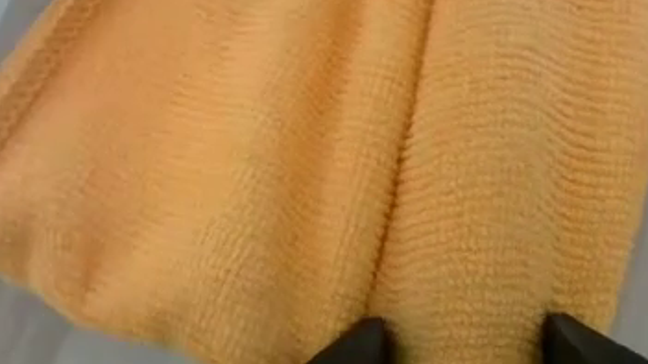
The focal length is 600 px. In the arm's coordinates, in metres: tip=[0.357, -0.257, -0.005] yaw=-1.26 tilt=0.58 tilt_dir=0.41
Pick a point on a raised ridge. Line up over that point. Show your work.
Raised ridge: pixel (471, 318)
Going straight down, the gripper lands at: (459, 345)
Error right in the picture ≈ 0.002 m
Error up in the picture ≈ 0.004 m
Picture right, in the arm's axes = (cos(yaw), sin(yaw)) = (cos(-1.26), sin(-1.26)) = (0.306, -0.952)
Picture up, in the arm's axes = (-sin(yaw), cos(yaw)) = (0.952, 0.306)
Move = error right * picture right + error up * picture up = 0.002 * (0.306, -0.952) + 0.004 * (0.952, 0.306) = (0.004, -0.001) m
Target = tip + move = (0.357, -0.257) + (0.004, -0.001) = (0.361, -0.258) m
Distance to move = sqrt(0.004^2 + (-0.001)^2) = 0.004 m
Lined up before the move (within 0.02 m)? 0.004 < 0.02, so yes
